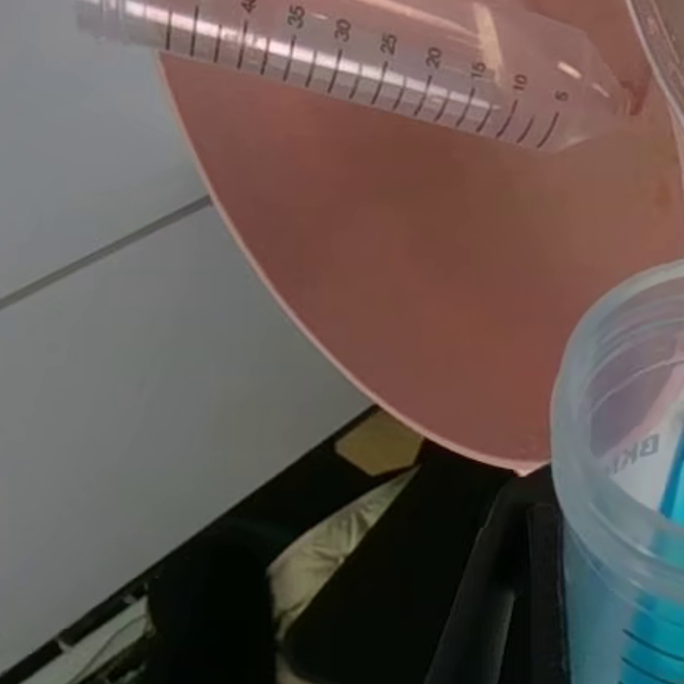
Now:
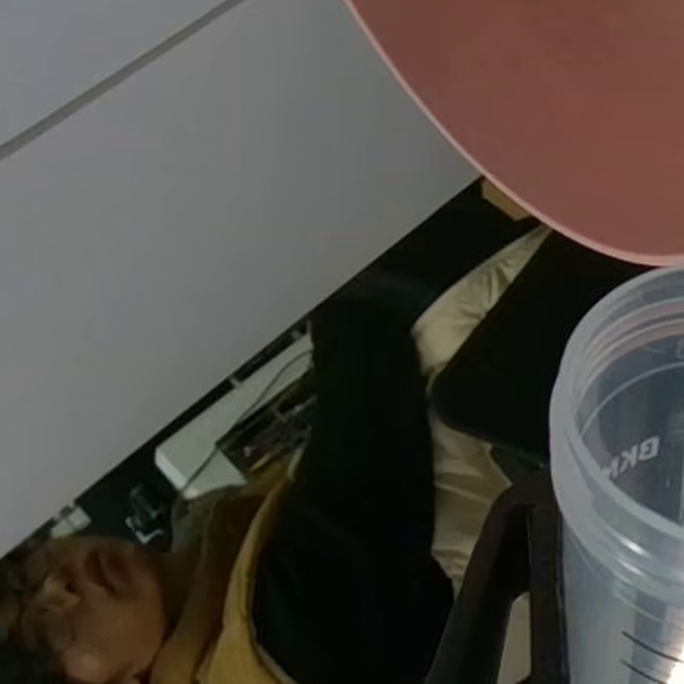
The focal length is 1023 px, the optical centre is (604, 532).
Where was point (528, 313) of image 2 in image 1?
[387, 558]
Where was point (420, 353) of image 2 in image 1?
[274, 595]
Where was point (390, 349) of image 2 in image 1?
[242, 599]
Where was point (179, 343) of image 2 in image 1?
[16, 587]
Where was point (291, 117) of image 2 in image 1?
[156, 359]
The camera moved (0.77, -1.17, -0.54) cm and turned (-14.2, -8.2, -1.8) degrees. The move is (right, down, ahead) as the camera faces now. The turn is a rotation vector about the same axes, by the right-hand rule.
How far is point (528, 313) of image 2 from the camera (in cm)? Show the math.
In image 1: (387, 558)
Lens distortion: small
With the camera's turn undone = (387, 558) rotated by (14.2, 8.2, 1.8) degrees = (537, 298)
Disparity in y = 298 − 313 = -15 px
Pixels from centre = 298 − 532 = -234 px
Depth = (focal length × move down − pixels from centre × move ahead) ÷ disparity = (1023 × (-1.17) − (-234) × (-0.54)) ÷ (-15) = (-1196.91 − 126.36) ÷ (-15) = -1323.27 ÷ (-15) = 88.2 cm
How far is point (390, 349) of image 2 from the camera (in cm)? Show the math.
In image 1: (242, 599)
Lens distortion: small
With the camera's turn undone = (242, 599) rotated by (14.2, 8.2, 1.8) degrees = (398, 336)
Disparity in y = 336 − 349 = -13 px
Pixels from centre = 336 − 532 = -196 px
Depth = (focal length × move down − pixels from centre × move ahead) ÷ disparity = (1023 × (-1.17) − (-196) × (-0.54)) ÷ (-13) = (-1196.91 − 105.84) ÷ (-13) = -1302.75 ÷ (-13) = 100.2 cm
